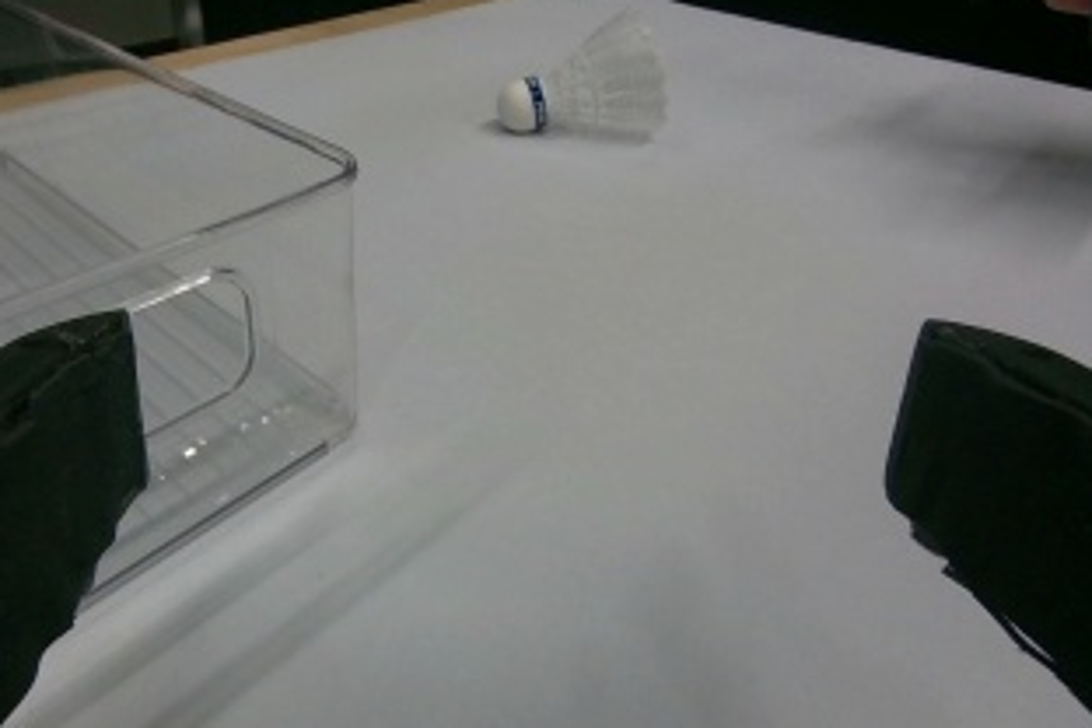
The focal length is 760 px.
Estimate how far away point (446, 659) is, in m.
0.156
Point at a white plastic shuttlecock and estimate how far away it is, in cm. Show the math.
Position in the image: (600, 96)
Edge pixels: (533, 75), (663, 75)
Size in the image = 663 - 533 = 130 px
Actual size ≈ 6.5 cm
Distance from the camera = focal length · actual size / size in the image = 760 · 6.5 / 130 = 38.0 cm
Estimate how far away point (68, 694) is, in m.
0.146
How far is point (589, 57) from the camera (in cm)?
38.9
